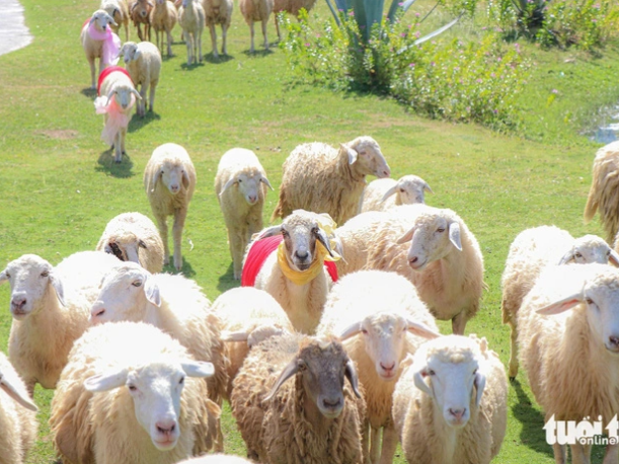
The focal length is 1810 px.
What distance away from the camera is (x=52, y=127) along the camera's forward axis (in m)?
32.2

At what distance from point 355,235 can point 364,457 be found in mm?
4703

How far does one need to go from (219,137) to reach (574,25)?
15545mm

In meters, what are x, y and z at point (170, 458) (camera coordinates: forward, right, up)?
(9.99, -0.76, -1.25)

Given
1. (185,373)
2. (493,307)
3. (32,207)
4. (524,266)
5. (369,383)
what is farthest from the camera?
(32,207)

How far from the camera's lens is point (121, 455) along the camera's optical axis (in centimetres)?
1000

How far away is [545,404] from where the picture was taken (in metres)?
12.2

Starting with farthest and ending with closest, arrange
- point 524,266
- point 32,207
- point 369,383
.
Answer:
point 32,207 > point 524,266 > point 369,383

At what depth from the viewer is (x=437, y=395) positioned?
10120mm

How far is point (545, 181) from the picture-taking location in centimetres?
2709

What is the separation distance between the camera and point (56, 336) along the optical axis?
13086 millimetres

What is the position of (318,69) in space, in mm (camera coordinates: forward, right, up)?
(37939, 191, 3399)

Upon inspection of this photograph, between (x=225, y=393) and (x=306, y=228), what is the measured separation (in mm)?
2023

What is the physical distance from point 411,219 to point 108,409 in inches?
250

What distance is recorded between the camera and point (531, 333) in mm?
12906

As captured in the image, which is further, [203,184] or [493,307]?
[203,184]

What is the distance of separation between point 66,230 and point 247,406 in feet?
38.1

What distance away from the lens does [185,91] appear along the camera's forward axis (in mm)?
37083

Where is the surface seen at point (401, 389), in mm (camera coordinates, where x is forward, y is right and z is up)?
(11479, 583, -996)

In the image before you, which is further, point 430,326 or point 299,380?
point 430,326

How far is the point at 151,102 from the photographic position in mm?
34237

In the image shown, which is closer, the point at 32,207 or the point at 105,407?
the point at 105,407

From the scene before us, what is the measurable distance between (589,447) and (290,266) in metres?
3.67
